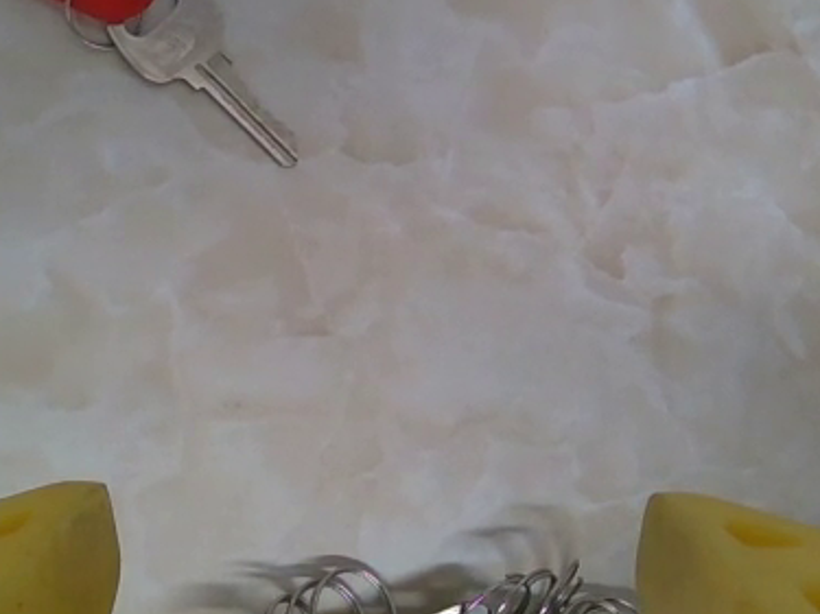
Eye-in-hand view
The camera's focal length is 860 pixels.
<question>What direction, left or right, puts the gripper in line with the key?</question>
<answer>Easy: left.</answer>
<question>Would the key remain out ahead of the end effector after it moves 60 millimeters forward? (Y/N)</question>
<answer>Y.</answer>
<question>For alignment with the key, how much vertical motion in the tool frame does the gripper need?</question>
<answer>The key is 20 millimeters up.</answer>
